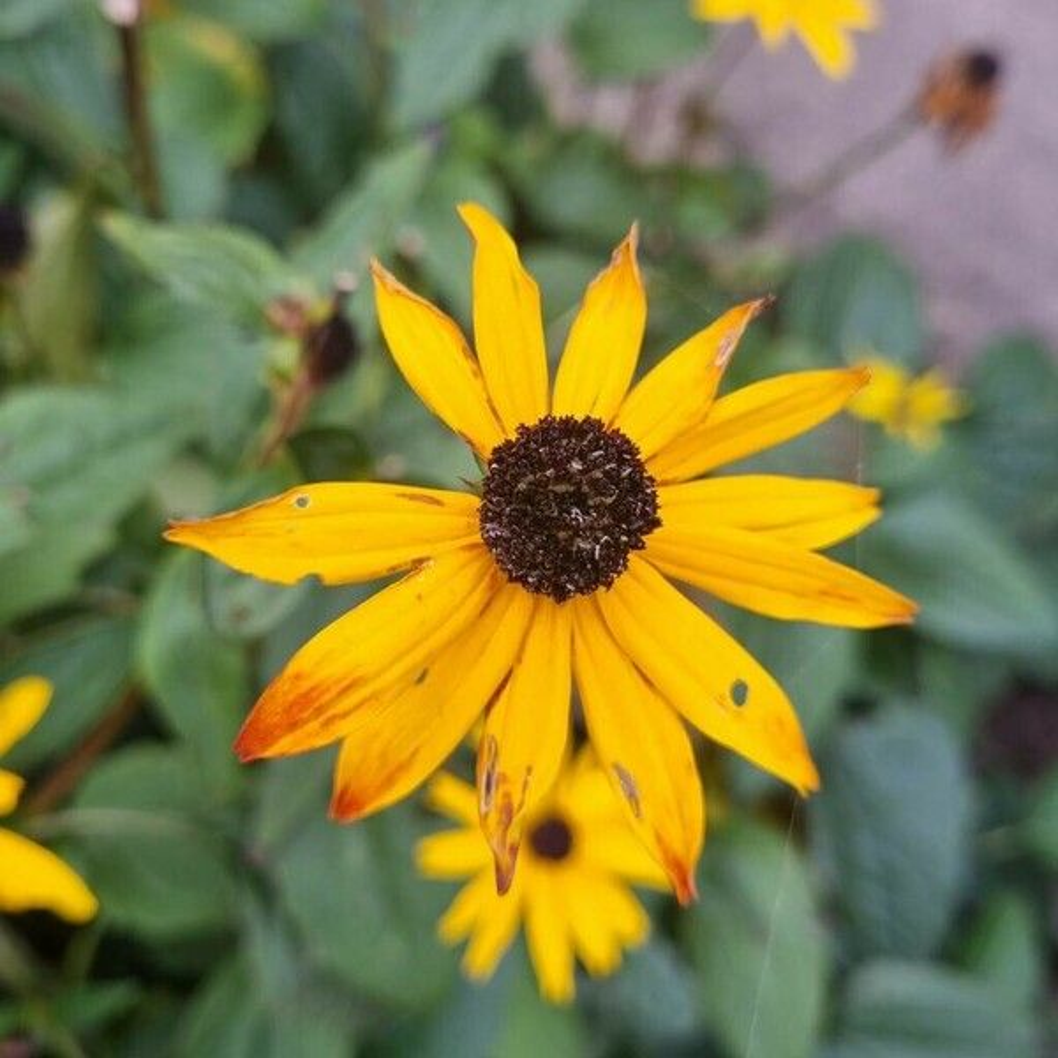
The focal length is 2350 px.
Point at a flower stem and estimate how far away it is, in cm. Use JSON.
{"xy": [140, 117], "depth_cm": 32.3}
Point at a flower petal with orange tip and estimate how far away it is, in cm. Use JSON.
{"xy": [335, 531], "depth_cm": 19.4}
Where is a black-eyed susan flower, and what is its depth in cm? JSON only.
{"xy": [559, 565], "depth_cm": 20.4}
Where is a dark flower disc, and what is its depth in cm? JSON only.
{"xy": [566, 505], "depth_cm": 20.3}
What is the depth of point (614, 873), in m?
0.327
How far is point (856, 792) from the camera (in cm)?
37.9
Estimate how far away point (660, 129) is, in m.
0.492
